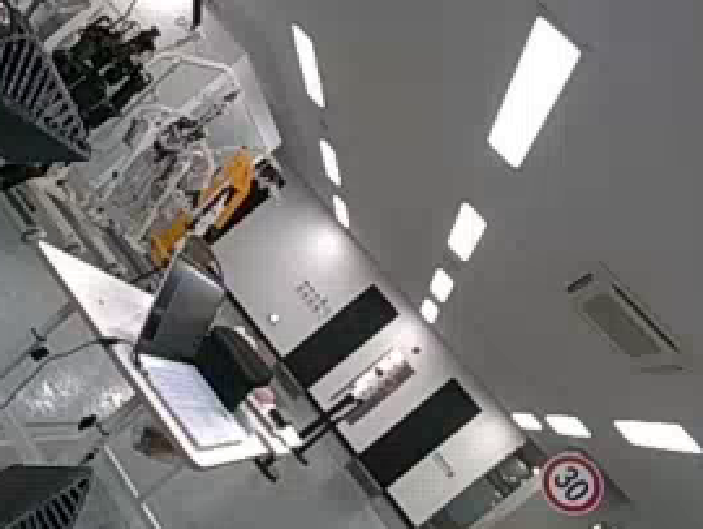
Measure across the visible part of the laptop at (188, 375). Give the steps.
Physical size: about 39.1 cm
Edge pixels: (172, 260), (199, 446)
Size in pixels = sqrt((199 - 172)^2 + (446 - 260)^2) = 188 px
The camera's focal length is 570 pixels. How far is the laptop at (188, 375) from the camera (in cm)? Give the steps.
Depth = focal length * physical size / size in pixels = 570 * 39.1 / 188 = 118.5 cm
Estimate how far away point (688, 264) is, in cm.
291.5
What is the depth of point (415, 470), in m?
9.035
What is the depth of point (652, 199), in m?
2.810
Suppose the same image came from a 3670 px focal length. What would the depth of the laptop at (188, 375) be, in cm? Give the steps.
Depth = focal length * physical size / size in pixels = 3670 * 39.1 / 188 = 763.3 cm
